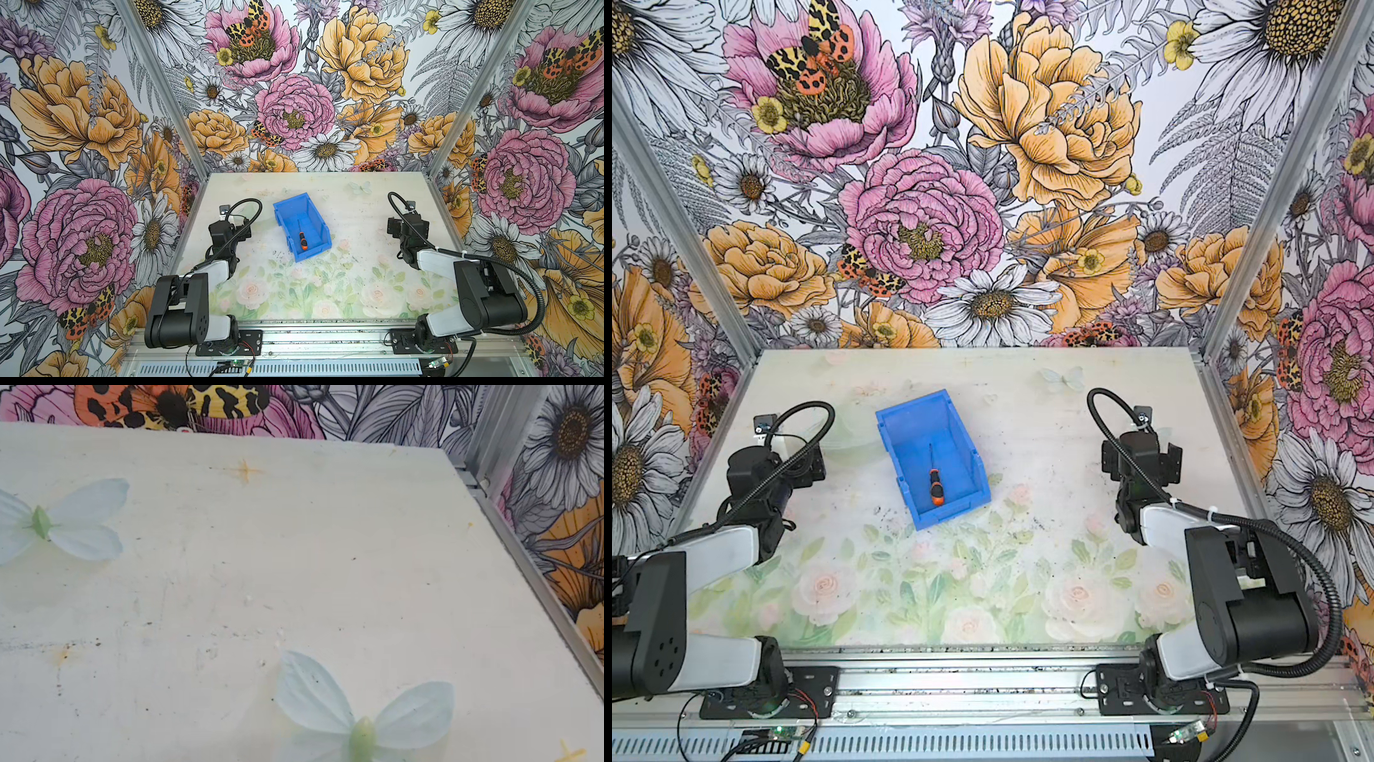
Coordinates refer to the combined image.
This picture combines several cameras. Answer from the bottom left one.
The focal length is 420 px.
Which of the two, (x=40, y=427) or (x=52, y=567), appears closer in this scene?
(x=52, y=567)

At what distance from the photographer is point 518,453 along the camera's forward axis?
1.414 feet

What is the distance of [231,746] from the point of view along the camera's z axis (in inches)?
7.92

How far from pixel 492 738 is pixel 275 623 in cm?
14.2

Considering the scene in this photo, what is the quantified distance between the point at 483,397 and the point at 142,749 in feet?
1.384

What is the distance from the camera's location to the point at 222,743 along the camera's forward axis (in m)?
0.202

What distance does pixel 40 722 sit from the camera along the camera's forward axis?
20.5 cm

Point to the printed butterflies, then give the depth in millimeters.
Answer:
(359, 744), 205 millimeters

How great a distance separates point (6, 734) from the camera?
20.0 cm

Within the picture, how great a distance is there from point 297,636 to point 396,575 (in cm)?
9.0

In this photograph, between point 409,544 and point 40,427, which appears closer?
point 409,544

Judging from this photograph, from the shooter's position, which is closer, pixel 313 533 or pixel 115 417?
pixel 313 533

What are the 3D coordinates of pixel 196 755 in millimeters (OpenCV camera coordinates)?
(-50, 82, 197)

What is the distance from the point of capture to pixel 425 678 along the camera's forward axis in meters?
0.238

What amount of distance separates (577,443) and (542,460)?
0.042 metres

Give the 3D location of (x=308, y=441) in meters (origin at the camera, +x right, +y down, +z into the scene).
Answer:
(0.009, -0.106, 0.405)

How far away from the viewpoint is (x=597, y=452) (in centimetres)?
33.6

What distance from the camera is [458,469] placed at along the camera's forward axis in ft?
1.468
